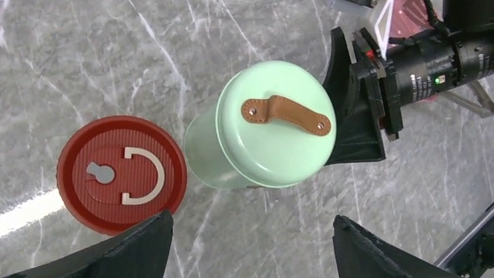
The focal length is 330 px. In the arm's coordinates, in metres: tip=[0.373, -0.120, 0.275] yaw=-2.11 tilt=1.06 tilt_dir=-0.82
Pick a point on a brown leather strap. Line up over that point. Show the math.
Brown leather strap: pixel (257, 111)
Going straight down, the gripper lands at: (163, 218)
Offset right in the picture ≈ 0.044 m
Offset up in the picture ≈ 0.087 m
Picture right, in the arm's axes = (cos(yaw), sin(yaw)) = (cos(-2.11), sin(-2.11)) = (-0.513, -0.858)
Picture up, in the arm's axes = (-sin(yaw), cos(yaw)) = (0.858, -0.513)
Move = offset right × picture right + offset up × picture up = 0.044 × (-0.513, -0.858) + 0.087 × (0.858, -0.513) = (0.052, -0.082) m
Target = tip + move = (0.373, -0.120) + (0.052, -0.082) = (0.425, -0.202) m
Distance to move = √(0.052² + (-0.082)²) = 0.097 m
Lined up before the move (within 0.02 m)? 0.097 ≥ 0.02, so no
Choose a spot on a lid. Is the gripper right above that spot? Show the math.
Lid: pixel (123, 174)
Going straight down, the gripper lands at: (163, 218)
Offset right in the picture ≈ -0.048 m
Offset up in the picture ≈ 0.042 m
Picture right, in the arm's axes = (cos(yaw), sin(yaw)) = (cos(-2.11), sin(-2.11)) = (-0.513, -0.858)
Picture up, in the arm's axes = (-sin(yaw), cos(yaw)) = (0.858, -0.513)
Move = offset right × picture right + offset up × picture up = -0.048 × (-0.513, -0.858) + 0.042 × (0.858, -0.513) = (0.061, 0.020) m
Target = tip + move = (0.373, -0.120) + (0.061, 0.020) = (0.434, -0.100) m
Distance to move = √(0.061² + 0.020²) = 0.064 m
Lined up (within 0.02 m)? 0.064 ≥ 0.02, so no
